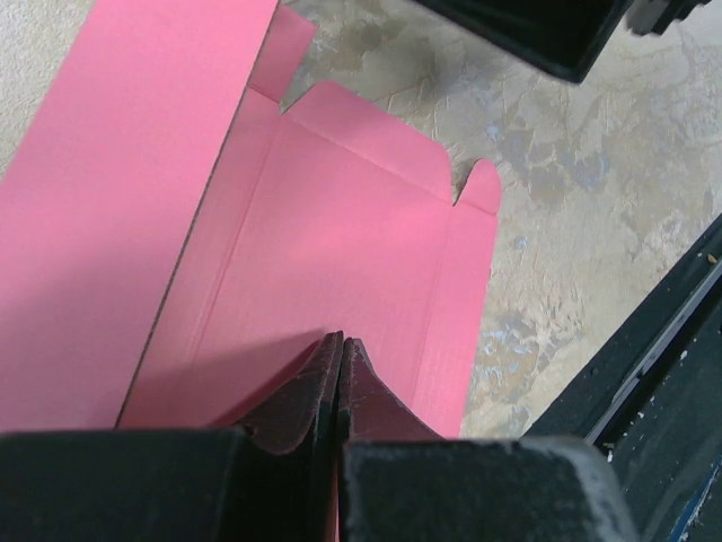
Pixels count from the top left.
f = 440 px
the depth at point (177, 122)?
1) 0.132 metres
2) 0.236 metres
1) 0.132 metres
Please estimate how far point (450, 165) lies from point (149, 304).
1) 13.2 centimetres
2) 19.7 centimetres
1) 13.2 centimetres
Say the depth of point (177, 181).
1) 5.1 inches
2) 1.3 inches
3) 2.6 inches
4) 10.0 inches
1) 5.1 inches
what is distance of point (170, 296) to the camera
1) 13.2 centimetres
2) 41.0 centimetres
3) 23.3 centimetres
1) 13.2 centimetres
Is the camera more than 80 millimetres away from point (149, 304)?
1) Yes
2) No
1) Yes
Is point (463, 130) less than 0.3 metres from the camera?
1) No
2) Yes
2) Yes
